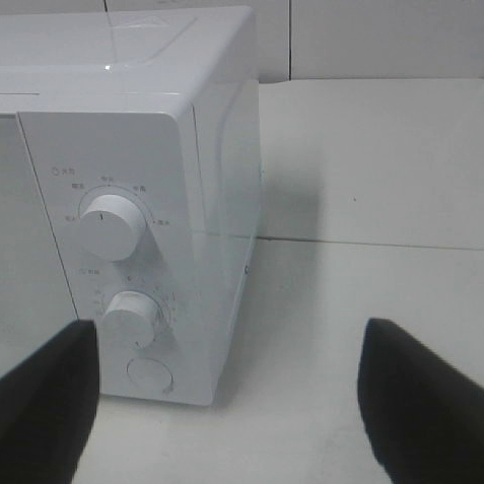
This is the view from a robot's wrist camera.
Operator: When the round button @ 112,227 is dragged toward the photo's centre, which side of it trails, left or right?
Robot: left
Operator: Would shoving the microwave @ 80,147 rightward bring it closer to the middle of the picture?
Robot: yes
